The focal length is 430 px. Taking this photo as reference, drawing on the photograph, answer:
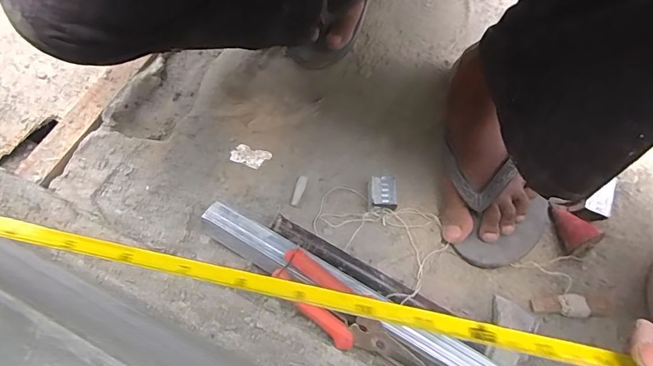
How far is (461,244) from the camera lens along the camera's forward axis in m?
0.46

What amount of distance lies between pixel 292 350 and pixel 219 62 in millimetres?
368

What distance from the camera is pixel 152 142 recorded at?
1.621 ft

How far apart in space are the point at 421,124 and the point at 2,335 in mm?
442

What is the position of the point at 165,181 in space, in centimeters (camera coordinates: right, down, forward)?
(-18.4, -0.2, 47.8)

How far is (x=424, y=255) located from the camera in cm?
46.0

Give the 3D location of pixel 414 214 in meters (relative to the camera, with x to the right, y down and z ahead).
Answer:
(0.097, 0.035, 0.474)

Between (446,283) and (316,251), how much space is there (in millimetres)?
141

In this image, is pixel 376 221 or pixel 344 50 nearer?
pixel 376 221

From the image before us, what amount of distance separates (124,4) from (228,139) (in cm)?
19.9

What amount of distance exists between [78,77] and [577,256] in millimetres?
642

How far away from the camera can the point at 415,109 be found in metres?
0.53

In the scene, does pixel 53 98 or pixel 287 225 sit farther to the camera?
pixel 53 98

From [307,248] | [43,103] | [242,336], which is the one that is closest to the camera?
[242,336]

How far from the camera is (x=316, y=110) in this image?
20.34 inches

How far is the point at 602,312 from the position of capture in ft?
1.47

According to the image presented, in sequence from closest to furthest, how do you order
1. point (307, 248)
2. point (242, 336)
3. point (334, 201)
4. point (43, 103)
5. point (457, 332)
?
point (457, 332) < point (242, 336) < point (307, 248) < point (334, 201) < point (43, 103)

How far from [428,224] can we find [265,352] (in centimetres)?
21.7

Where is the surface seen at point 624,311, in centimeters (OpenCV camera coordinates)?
(29.9, 12.9, 44.4)

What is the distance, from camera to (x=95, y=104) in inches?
19.94

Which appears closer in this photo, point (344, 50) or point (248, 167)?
point (248, 167)

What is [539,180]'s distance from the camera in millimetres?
338

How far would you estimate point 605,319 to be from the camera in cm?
44.3
